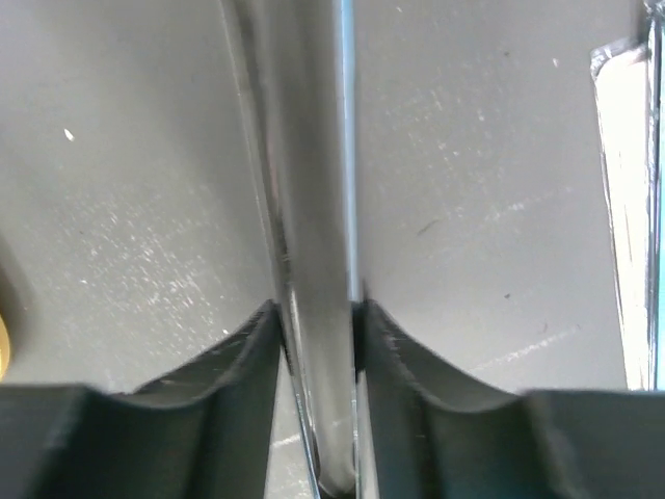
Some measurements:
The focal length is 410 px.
Of the spot at <579, 62> and the spot at <342, 322>, the one in front from the camera's view is the spot at <579, 62>.
Along the camera's viewing axis, the spot at <569, 303> is 15.2 cm out.
Taking depth into account, the spot at <615, 112> and the spot at <342, 322> are 11.2 cm apart.
From where the picture was taken, the spot at <615, 112> is about 12.4 cm away.
Checking the spot at <658, 327> against the spot at <621, 179>, the one with less depth is the spot at <621, 179>.
In the real scene, the spot at <569, 303> and the spot at <658, 327> are separated by 3.9 cm, point to point.
In this image, the depth of the spot at <361, 392> is roughly 16.5 cm.
